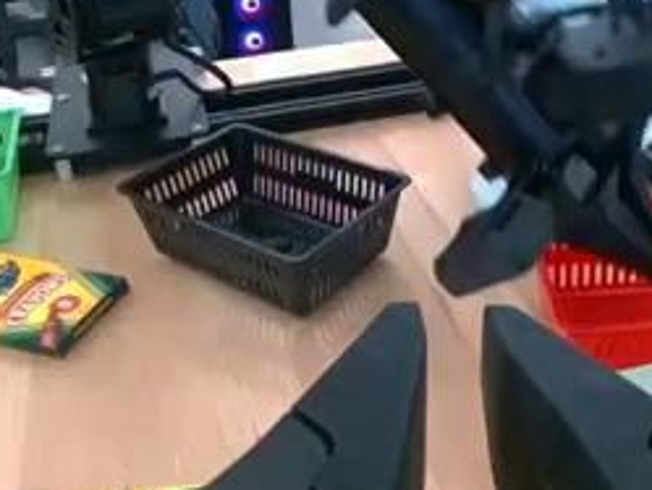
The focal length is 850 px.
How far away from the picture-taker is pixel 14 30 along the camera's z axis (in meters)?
3.066

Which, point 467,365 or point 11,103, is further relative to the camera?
point 11,103

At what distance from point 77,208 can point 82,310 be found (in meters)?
0.148

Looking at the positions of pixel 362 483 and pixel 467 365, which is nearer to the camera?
pixel 362 483

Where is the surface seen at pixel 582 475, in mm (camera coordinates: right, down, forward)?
(21, 19, 71)

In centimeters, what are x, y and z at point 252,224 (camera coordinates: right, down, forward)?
(-5.0, -1.6, 59.8)

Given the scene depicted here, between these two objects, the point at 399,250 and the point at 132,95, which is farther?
the point at 132,95

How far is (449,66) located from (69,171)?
15.41 inches

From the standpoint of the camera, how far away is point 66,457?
430mm

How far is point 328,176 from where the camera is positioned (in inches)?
22.45

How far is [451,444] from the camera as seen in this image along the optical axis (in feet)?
1.363

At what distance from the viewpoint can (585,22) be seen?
362 mm

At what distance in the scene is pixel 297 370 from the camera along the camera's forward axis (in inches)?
18.46

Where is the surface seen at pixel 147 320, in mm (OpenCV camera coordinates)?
(-105, 44, 518)

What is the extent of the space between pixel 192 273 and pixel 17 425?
146 mm

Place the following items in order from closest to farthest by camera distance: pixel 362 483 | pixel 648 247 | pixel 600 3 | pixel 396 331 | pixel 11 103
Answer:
pixel 362 483 < pixel 396 331 < pixel 600 3 < pixel 648 247 < pixel 11 103

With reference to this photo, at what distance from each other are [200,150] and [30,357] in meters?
0.178

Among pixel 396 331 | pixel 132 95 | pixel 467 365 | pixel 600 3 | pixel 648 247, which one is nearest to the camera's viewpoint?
pixel 396 331

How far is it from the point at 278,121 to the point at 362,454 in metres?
0.660

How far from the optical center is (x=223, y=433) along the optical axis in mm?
434

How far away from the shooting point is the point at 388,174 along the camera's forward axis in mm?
535

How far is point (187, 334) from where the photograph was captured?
1.649 feet

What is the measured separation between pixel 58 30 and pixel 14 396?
328 mm
